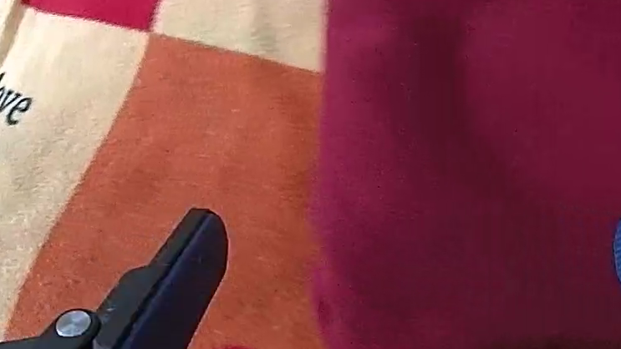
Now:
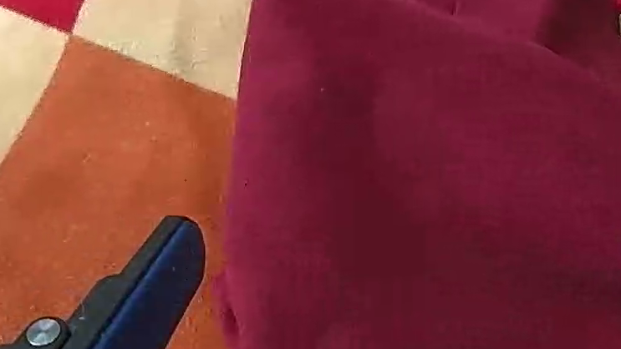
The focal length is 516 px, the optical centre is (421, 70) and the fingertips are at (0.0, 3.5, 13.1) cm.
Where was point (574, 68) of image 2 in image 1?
out of view
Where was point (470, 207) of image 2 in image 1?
[580, 157]
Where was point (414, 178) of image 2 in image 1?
[516, 129]
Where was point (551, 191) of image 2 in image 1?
out of view
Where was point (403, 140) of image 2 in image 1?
[503, 88]
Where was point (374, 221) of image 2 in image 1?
[476, 184]
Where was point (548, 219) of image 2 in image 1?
out of view
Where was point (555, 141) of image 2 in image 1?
out of view
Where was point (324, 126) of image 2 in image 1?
[416, 84]
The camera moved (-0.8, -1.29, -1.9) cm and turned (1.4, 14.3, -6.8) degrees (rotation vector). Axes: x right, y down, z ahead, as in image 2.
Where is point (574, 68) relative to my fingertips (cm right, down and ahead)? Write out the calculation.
Match in image 1: out of view, so can't triangulate
Depth by eye ≈ 19.5 cm
Right of the camera ≈ 6.0 cm
Down from the camera ≈ -0.1 cm
From the fingertips = (right, down, depth) - fingertips = (6.0, -0.1, 19.5) - (0.0, 3.5, 13.1) = (6.0, -3.6, 6.4) cm
Between the fingers? no
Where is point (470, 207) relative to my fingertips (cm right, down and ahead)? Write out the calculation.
Match in image 1: (580, 157)
Lens distortion: too large to triangulate
Depth by eye ≈ 17.0 cm
Right of the camera ≈ 1.6 cm
Down from the camera ≈ 4.7 cm
From the fingertips = (right, down, depth) - fingertips = (1.6, 4.7, 17.0) - (0.0, 3.5, 13.1) = (1.6, 1.2, 3.9) cm
Between the fingers? no
